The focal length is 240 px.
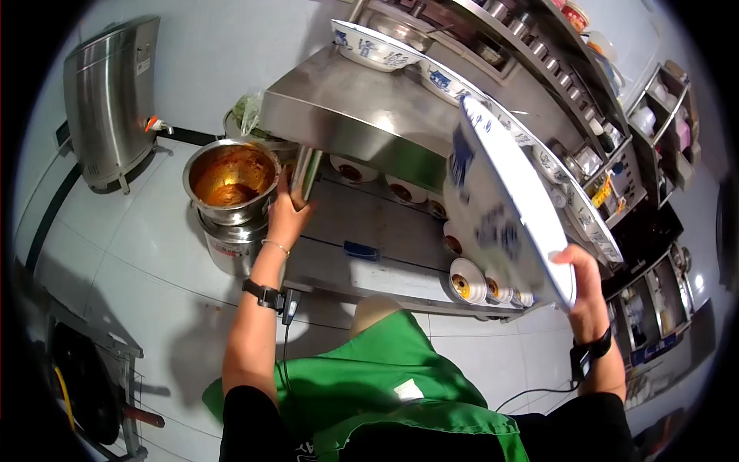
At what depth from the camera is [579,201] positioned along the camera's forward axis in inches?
18.91

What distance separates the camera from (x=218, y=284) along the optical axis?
74.6cm

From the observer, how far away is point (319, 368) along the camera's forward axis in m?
0.417

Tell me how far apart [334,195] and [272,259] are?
632mm

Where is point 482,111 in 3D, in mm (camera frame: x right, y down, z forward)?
(138, -153, 251)

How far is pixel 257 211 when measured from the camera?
619 mm

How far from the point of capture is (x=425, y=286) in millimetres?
944

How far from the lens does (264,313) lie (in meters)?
0.354

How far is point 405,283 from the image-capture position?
0.904 m

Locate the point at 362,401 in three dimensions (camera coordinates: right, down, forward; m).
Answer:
(-0.024, 0.354, 0.401)

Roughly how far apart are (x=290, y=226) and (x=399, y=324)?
1.073 feet

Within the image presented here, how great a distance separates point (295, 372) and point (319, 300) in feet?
1.690

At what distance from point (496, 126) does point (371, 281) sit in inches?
27.06

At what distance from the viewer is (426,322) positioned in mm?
1062

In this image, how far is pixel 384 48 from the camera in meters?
0.424

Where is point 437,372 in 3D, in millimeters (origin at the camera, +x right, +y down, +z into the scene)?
(142, 318, 452)
